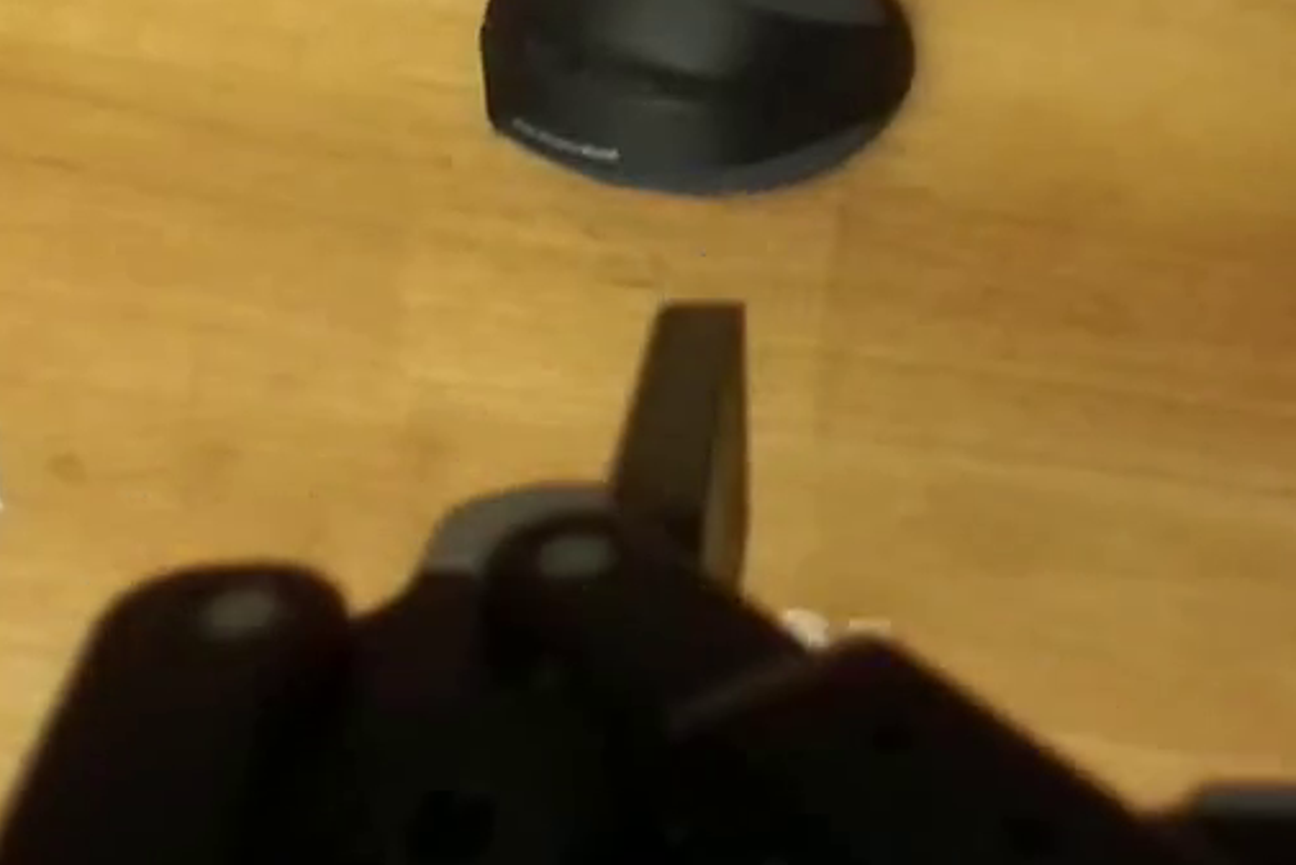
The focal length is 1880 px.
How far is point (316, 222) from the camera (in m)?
0.48
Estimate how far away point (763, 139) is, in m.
0.44
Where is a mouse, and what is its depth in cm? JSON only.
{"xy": [694, 34], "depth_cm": 43.3}
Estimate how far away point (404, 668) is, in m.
0.11
